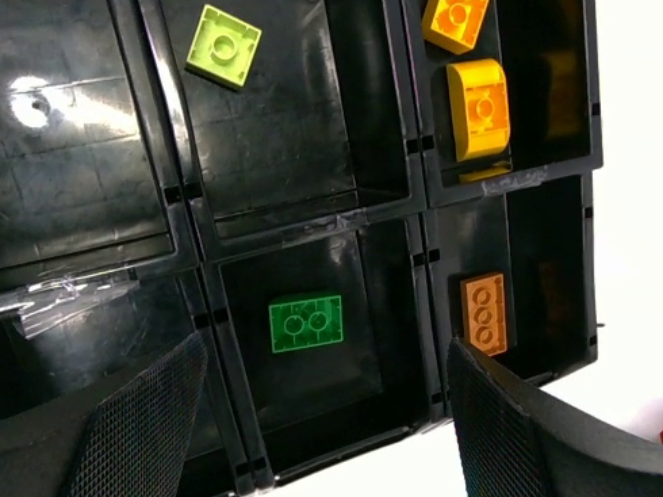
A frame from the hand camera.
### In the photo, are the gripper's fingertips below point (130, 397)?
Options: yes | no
no

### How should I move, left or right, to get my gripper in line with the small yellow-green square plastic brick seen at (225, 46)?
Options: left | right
left

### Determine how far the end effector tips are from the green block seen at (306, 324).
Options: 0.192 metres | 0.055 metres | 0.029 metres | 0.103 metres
0.192 metres

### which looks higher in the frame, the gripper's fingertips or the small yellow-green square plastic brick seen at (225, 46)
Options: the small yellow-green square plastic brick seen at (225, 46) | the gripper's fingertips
the small yellow-green square plastic brick seen at (225, 46)

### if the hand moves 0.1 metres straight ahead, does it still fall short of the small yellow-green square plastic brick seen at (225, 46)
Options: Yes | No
Yes

